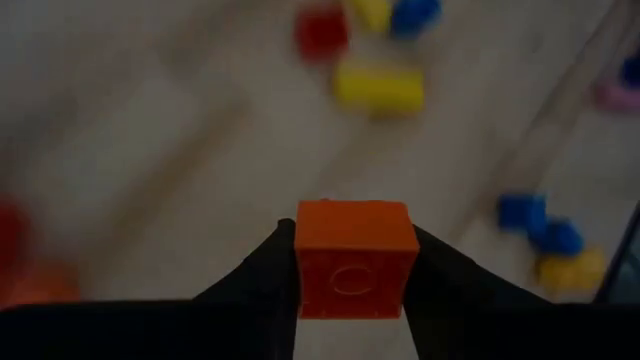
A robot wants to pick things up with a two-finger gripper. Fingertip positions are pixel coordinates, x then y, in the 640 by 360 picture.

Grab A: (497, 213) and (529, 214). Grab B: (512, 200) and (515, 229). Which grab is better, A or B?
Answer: A

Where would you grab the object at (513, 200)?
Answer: [[493, 237], [533, 192]]

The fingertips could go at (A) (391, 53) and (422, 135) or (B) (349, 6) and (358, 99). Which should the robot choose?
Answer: A

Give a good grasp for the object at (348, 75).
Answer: [[375, 64], [377, 126]]

